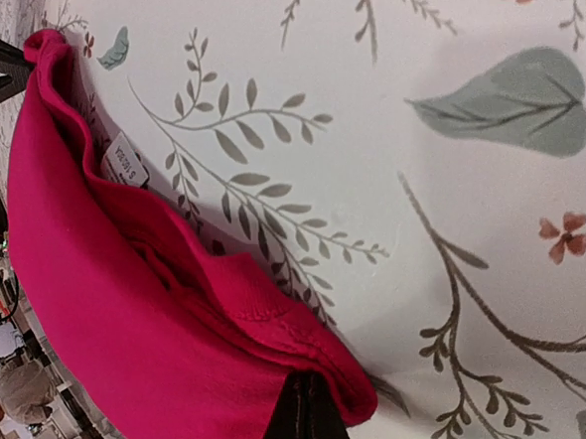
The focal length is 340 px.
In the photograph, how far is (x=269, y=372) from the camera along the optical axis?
91 mm

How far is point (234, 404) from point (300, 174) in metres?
0.077

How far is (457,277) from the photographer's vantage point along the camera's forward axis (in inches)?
2.55

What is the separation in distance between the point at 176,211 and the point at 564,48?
0.115 m

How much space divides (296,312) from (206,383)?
0.140ft

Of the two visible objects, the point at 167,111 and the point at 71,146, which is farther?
the point at 71,146

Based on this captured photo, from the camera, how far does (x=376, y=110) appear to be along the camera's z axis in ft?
0.209

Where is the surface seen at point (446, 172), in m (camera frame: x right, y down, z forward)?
(0.029, -0.009, 0.060)

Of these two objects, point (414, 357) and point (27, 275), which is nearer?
point (414, 357)

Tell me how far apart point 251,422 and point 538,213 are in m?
0.103

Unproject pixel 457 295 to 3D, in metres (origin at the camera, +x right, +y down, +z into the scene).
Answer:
(0.035, 0.017, 0.066)

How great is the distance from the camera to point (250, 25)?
7.3 cm

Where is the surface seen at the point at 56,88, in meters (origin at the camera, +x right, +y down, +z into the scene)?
(-0.122, -0.066, 0.136)

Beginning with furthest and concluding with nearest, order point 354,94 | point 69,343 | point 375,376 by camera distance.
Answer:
point 69,343 > point 375,376 > point 354,94

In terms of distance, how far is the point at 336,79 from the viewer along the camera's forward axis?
6.6 centimetres

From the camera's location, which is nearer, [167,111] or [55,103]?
[167,111]

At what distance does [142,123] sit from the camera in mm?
108

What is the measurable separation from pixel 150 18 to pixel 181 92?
3.1 cm

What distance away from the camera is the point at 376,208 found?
0.071m

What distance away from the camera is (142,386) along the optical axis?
0.376 feet

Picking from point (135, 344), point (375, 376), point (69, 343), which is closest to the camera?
point (375, 376)

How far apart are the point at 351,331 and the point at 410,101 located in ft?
0.192

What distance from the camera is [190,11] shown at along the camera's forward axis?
0.267ft
